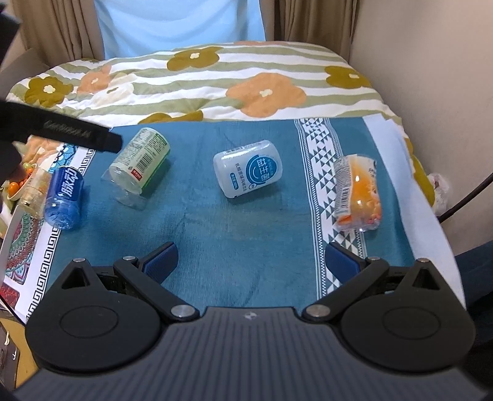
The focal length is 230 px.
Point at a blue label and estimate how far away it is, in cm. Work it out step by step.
Position in the image: (261, 167)
Edge pixels: (247, 178), (272, 159)
Size in the image = sqrt((272 - 247)**2 + (178 - 159)**2) = 31 px
Real size ~ 3.9 cm
Distance from the camera = focal length * real size / size in the image = 230 * 3.9 / 31 = 28.9 cm
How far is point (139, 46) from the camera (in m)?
1.248
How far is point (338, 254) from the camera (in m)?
0.113
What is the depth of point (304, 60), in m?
0.947
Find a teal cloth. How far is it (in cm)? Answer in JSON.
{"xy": [245, 250], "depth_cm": 27.0}
